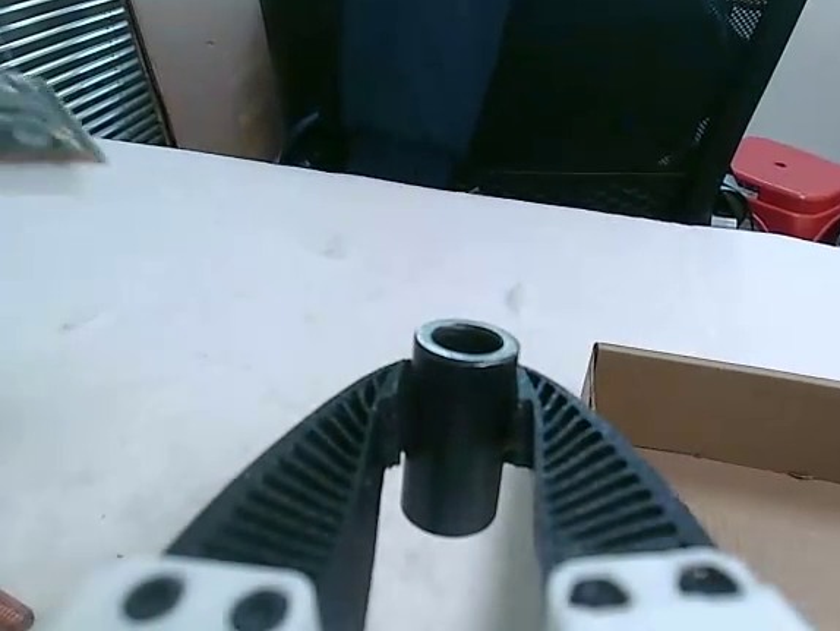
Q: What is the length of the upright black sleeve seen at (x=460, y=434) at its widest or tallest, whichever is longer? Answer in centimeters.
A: 4.2 centimeters
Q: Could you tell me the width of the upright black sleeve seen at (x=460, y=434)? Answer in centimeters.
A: 2.2 centimeters
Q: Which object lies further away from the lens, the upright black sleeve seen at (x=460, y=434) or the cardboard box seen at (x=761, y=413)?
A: the cardboard box
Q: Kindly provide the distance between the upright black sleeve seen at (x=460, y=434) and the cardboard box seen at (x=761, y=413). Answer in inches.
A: 7.6 inches
